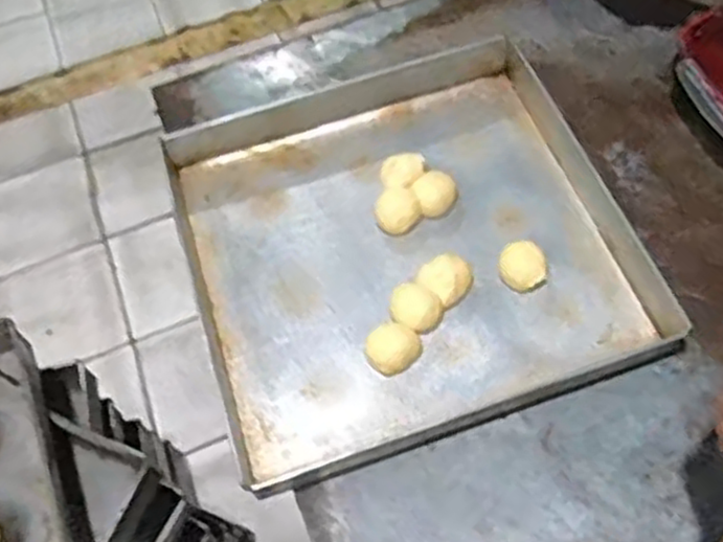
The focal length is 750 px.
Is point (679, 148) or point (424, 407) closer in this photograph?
point (424, 407)

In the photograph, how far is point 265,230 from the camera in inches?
35.52

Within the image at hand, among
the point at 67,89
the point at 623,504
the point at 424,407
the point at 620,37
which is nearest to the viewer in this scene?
the point at 623,504

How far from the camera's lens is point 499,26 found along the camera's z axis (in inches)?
40.00

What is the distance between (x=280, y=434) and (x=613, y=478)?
1.084 feet

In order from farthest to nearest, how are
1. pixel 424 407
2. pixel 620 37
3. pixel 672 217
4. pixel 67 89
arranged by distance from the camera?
pixel 67 89 > pixel 620 37 > pixel 672 217 > pixel 424 407

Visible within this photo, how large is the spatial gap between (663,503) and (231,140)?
2.134ft

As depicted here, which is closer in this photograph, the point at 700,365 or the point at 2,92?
the point at 700,365

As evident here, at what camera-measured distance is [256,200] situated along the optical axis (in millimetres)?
929

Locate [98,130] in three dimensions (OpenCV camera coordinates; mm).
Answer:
(-689, -370, 2028)

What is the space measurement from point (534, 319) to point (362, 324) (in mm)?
187

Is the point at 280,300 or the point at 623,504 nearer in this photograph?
the point at 623,504

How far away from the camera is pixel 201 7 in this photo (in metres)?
2.301

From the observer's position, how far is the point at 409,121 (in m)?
0.946

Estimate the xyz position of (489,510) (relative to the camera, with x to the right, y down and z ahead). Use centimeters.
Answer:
(12.2, 22.8, 71.0)

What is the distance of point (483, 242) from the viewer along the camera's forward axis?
87.2cm

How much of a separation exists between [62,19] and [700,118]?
195.3 cm

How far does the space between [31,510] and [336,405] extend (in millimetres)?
348

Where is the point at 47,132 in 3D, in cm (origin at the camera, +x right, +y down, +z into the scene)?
(-82.1, -36.4, 203.1)

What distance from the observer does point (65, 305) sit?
170.9cm

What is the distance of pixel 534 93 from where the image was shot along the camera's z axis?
0.905m

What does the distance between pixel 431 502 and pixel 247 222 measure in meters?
0.396

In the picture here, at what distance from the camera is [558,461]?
0.721 meters
